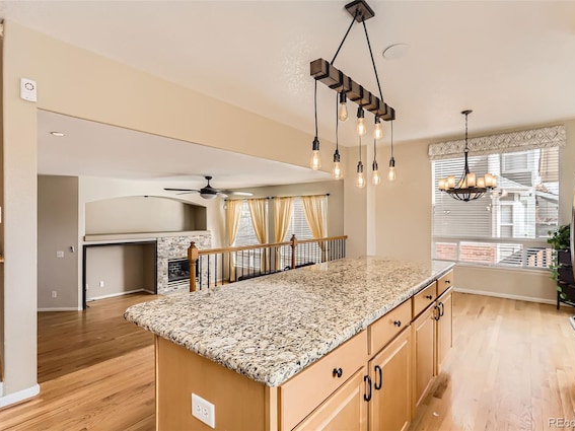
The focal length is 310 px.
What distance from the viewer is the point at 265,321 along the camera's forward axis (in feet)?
4.39

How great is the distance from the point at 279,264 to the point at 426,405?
17.6 ft

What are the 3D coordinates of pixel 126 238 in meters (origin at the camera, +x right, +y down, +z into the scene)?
(-3.40, 0.49, 6.65)

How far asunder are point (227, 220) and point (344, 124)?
5303mm

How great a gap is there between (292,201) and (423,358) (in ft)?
18.5

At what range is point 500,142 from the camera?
4.90 metres

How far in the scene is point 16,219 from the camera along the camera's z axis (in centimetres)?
229

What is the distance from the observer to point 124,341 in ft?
12.8

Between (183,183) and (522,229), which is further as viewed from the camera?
(183,183)

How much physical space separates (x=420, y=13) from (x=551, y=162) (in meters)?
4.09

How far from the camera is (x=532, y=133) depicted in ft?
15.2

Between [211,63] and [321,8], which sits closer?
[321,8]

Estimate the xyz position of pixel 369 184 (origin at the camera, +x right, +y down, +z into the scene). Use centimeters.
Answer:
(157, -60, 599)

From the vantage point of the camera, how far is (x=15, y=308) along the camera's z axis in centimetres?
228

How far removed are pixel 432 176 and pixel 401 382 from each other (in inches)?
183

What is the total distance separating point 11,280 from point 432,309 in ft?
10.0

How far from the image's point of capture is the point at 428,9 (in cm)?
202

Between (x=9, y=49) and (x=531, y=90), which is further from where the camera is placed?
(x=531, y=90)

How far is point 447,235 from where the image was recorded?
5.61 metres

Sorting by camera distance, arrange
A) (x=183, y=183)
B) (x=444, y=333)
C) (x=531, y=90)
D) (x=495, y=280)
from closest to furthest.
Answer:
(x=444, y=333) < (x=531, y=90) < (x=495, y=280) < (x=183, y=183)

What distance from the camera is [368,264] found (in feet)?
9.31

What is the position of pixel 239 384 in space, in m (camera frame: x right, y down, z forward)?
(-0.15, 0.55, 1.02)

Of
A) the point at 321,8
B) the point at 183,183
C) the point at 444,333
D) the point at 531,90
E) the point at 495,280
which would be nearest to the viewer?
the point at 321,8
